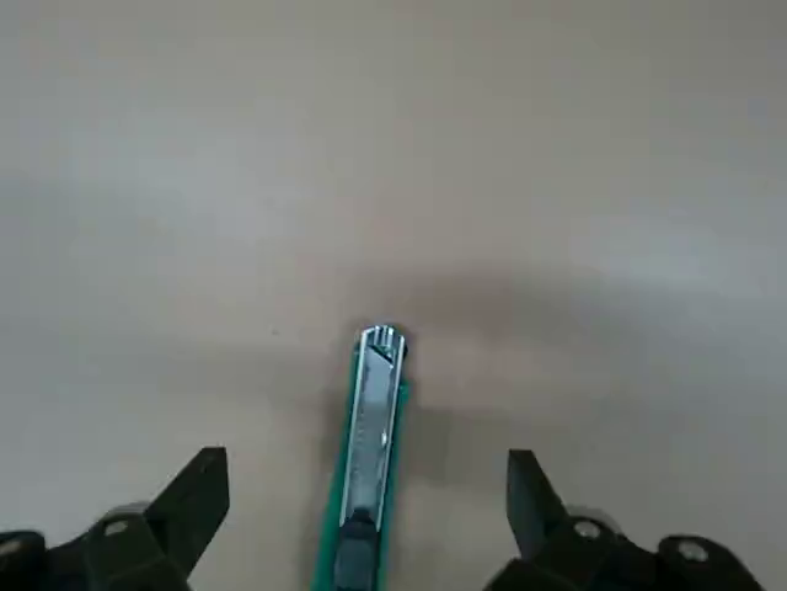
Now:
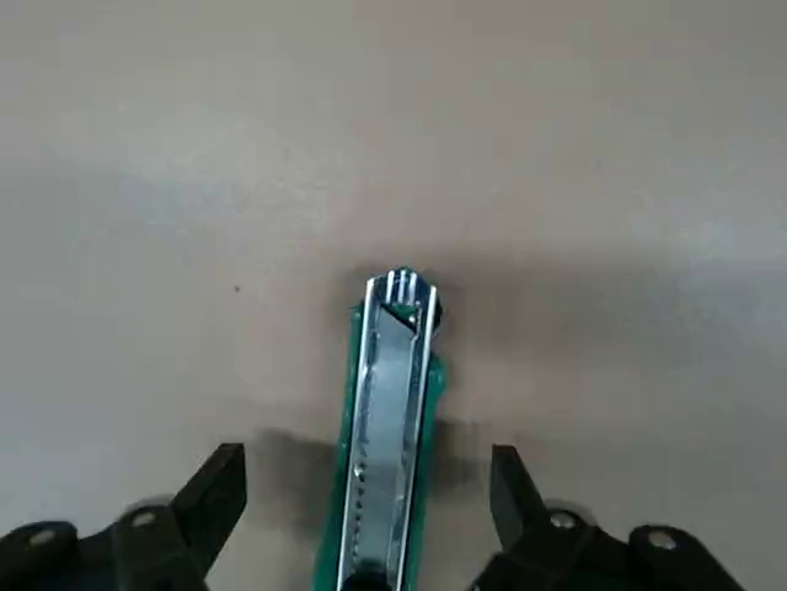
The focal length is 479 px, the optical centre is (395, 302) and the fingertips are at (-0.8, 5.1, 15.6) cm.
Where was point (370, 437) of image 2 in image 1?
[363, 425]
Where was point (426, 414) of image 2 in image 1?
[397, 414]
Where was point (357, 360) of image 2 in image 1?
[355, 382]
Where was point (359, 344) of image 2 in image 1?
[356, 372]
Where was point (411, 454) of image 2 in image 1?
[388, 440]
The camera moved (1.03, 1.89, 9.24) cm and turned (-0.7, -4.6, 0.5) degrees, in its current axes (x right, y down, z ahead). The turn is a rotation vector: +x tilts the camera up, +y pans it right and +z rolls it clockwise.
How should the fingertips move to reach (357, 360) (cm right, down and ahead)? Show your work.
In image 1: (355, 382)
Lens distortion: small
Corrected for the turn = (355, 382) rotated by (0.7, 4.6, -0.5) degrees = (394, 376)
Disparity in x = 394 − 357 = 37 px
Pixels from centre = 394 − 395 = -1 px
Depth = (focal length × move right − pixels from centre × move ahead) ÷ disparity = (479 × 1.03 − (-1) × 9.24) ÷ 37 = (493.37 − (-9.24)) ÷ 37 = 502.61 ÷ 37 = 13.6 cm
Right of the camera = (x − centre x) × depth ÷ focal length = (357 − 395) × 13.6 ÷ 479 = -1.1 cm
Down from the camera = (y − centre y) × depth ÷ focal length = (360 − 302) × 13.6 ÷ 479 = 1.6 cm
Offset = (right, down, depth) − fingertips = (-1.1, 1.6, 13.6) − (-0.8, 5.1, 15.6) = (-0.3, -3.5, -2.0) cm
If I closed now, would that point be between the fingertips? no
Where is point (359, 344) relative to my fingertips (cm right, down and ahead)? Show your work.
In image 1: (356, 372)
Lens distortion: small
Corrected for the turn = (356, 372) rotated by (0.7, 4.6, -0.5) degrees = (395, 366)
Disparity in x = 395 − 359 = 36 px
Pixels from centre = 395 − 395 = 0 px
Depth = (focal length × move right − pixels from centre × move ahead) ÷ disparity = (479 × 1.03 − 0 × 9.24) ÷ 36 = (493.37 − 0) ÷ 36 = 493.37 ÷ 36 = 13.7 cm
Right of the camera = (x − centre x) × depth ÷ focal length = (359 − 395) × 13.7 ÷ 479 = -1.0 cm
Down from the camera = (y − centre y) × depth ÷ focal length = (344 − 302) × 13.7 ÷ 479 = 1.2 cm
Offset = (right, down, depth) − fingertips = (-1.0, 1.2, 13.7) − (-0.8, 5.1, 15.6) = (-0.2, -3.9, -1.9) cm
If I closed now, would that point be between the fingertips? no
